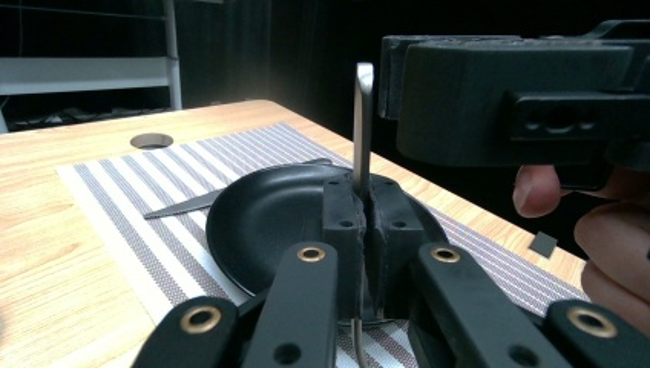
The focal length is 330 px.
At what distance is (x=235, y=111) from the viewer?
21.95 inches

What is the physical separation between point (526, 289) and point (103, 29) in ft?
6.729

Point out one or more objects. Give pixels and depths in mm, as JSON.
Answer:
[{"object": "thin metal utensil", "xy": [364, 115], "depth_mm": 93}, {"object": "black plate", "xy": [269, 220], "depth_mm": 313}]

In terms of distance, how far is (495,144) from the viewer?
71mm

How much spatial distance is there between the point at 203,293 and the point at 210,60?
2.197 metres

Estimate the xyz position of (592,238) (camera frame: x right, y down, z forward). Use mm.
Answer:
(97, 19, 120)

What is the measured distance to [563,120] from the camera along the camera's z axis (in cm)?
6.9

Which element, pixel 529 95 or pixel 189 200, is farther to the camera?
pixel 189 200

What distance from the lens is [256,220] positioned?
1.013ft

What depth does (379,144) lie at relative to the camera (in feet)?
4.729

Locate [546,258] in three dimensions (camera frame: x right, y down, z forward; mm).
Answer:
(232, 77, 347)

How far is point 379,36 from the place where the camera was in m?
1.328

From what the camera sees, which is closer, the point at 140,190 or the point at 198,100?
the point at 140,190

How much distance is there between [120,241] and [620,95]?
1.029 feet

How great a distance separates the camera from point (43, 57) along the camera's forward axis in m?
1.399

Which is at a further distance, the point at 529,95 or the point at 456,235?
the point at 456,235

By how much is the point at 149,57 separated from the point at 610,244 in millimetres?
2000

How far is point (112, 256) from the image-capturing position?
0.258m
